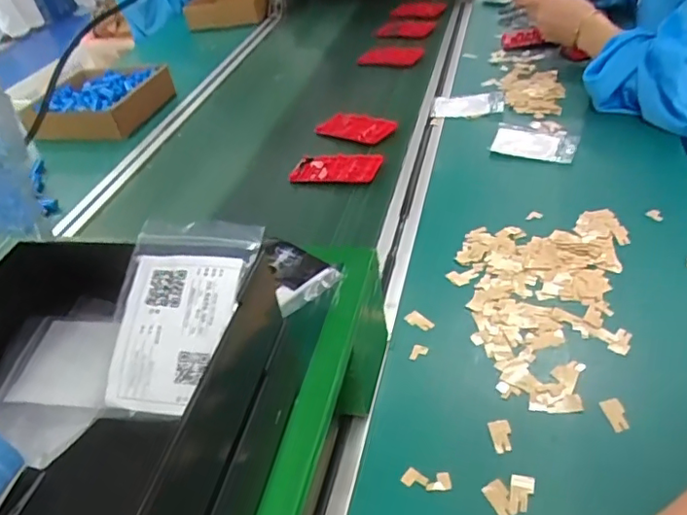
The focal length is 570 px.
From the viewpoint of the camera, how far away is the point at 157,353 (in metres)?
0.283

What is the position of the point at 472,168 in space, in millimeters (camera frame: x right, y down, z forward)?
(176, -122, 773)

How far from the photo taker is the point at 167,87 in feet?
3.333

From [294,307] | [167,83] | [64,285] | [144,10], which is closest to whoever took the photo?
[64,285]

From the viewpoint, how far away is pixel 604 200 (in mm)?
789

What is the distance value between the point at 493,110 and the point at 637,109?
0.608ft

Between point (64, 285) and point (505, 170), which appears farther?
point (505, 170)

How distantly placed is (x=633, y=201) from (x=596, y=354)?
0.401 metres

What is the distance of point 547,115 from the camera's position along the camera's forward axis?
786mm

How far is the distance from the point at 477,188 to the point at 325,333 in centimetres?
46.9

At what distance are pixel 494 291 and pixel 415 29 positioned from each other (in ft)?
2.483

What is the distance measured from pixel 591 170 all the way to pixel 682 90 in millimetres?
136

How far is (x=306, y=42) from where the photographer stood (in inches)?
51.55

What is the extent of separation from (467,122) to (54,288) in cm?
62.6

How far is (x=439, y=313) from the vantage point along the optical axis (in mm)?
538

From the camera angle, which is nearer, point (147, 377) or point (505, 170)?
point (147, 377)

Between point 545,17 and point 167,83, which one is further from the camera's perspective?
point 167,83

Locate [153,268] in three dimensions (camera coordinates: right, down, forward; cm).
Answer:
(-10.1, 0.6, 30.2)

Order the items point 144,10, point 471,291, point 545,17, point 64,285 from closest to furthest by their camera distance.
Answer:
point 64,285 → point 471,291 → point 545,17 → point 144,10

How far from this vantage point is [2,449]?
25.2 cm

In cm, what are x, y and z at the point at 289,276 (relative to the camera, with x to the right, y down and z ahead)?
(-4.3, 1.5, 45.0)

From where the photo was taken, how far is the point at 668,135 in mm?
736

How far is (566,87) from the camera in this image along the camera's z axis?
83.4 centimetres
